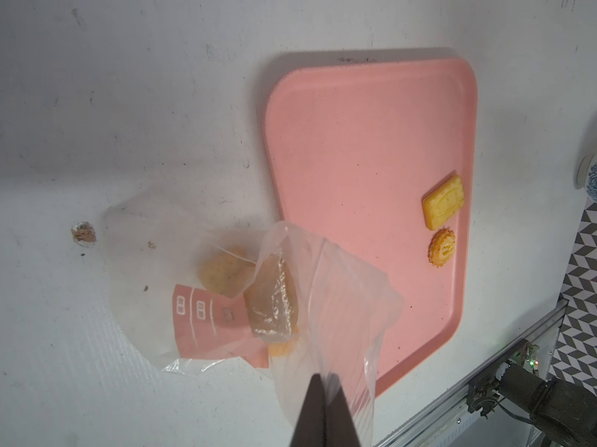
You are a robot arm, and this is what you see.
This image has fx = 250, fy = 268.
What depth would a depth sensor at the camera report for the surface at (519, 50)? No need to be exact. Spell it out.
Two hundred eighty-five millimetres.
What depth would a depth sensor at the camera report for the surface at (57, 310)? No need to be exact. Spell it out.
One hundred forty-six millimetres.
What depth would a depth sensor at the camera report for the surface at (19, 201)? No need to be exact. Spell it out.
One hundred thirty-two millimetres.
What depth would a depth sensor at the camera report for the surface at (585, 316)? No need to be exact. Spell it out.
Five hundred thirty-one millimetres.
What depth would a depth sensor at the camera report for the surface at (378, 413)? No need to be exact. Spell it out.
Three hundred three millimetres.
What depth would a depth sensor at the camera report for the surface at (546, 313)? No need to be exact. Spell it out.
Five hundred thirty-two millimetres.
